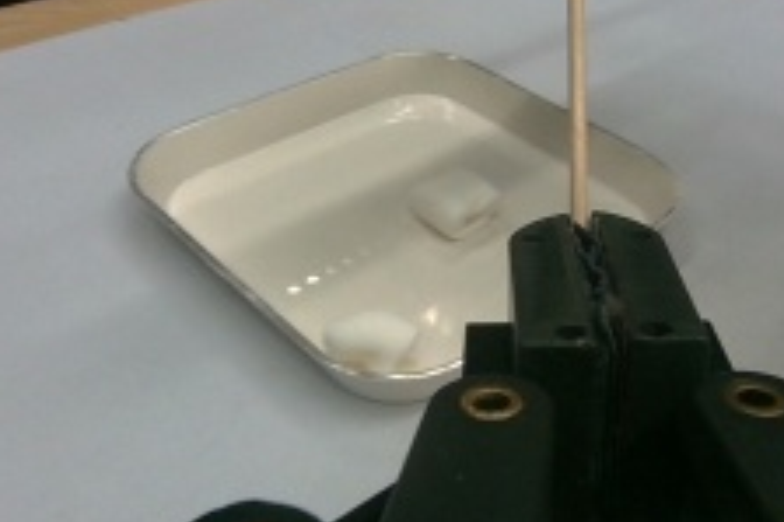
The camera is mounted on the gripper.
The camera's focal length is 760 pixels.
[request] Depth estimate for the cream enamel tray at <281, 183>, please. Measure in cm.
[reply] Maybe 28.0 centimetres.
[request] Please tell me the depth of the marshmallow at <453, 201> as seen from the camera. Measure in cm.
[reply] Approximately 26.0 centimetres.
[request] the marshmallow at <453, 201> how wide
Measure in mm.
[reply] Around 24 millimetres, I'd say.
